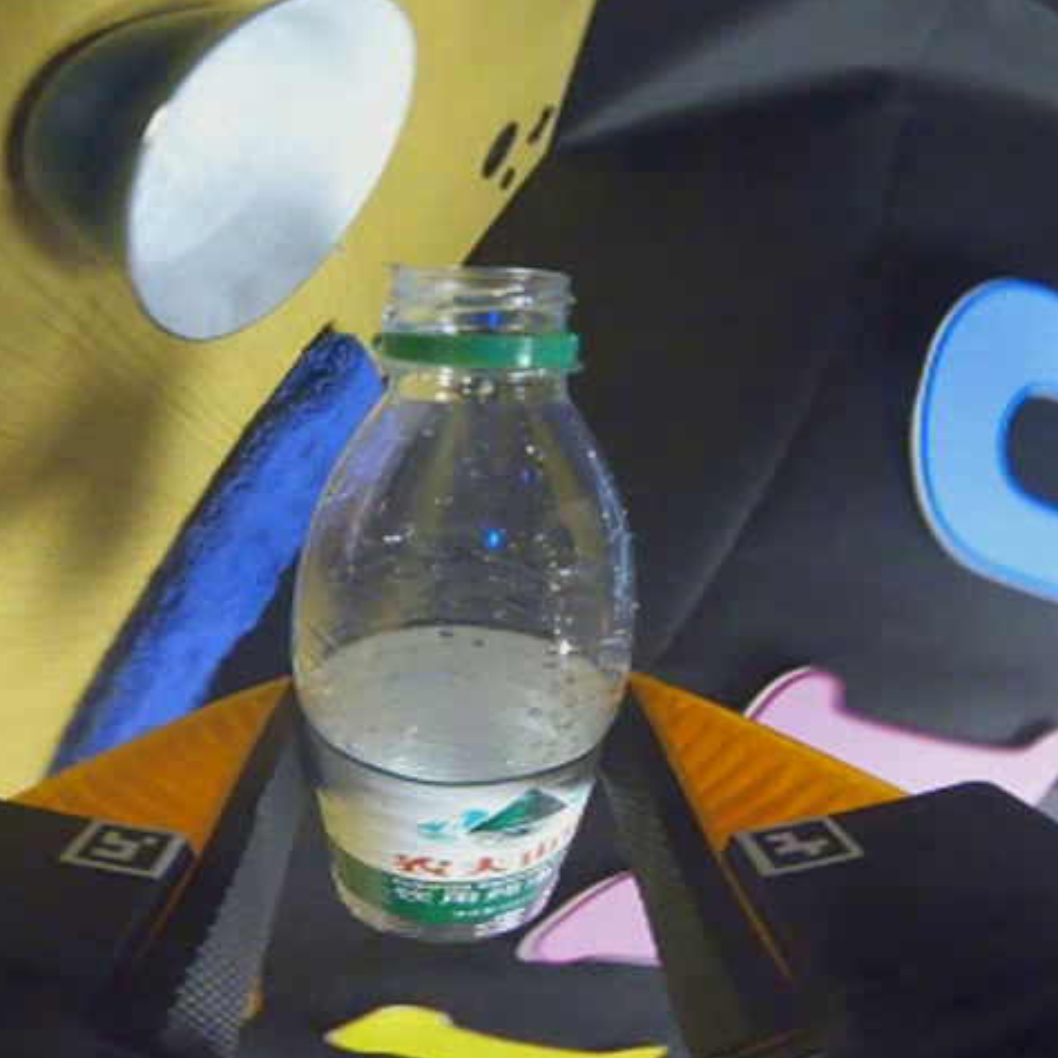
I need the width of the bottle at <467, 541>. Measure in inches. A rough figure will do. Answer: 2 inches wide.
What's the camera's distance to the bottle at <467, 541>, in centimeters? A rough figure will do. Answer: Around 11 centimeters.
